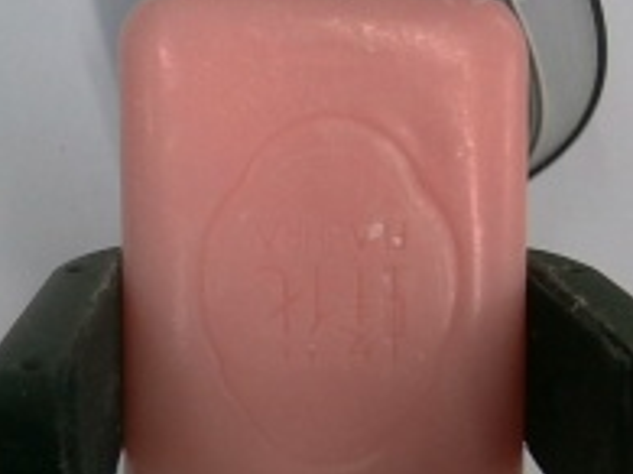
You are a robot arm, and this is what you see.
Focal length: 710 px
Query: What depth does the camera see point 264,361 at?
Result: 3.4 inches.
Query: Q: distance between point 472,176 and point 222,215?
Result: 1.2 inches.
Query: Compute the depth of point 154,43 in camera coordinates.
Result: 3.4 inches.
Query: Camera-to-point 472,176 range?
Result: 3.5 inches.
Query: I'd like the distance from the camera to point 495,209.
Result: 3.5 inches.
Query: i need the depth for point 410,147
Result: 3.4 inches.
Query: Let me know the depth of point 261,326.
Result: 3.4 inches.
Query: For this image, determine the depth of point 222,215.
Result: 3.3 inches.
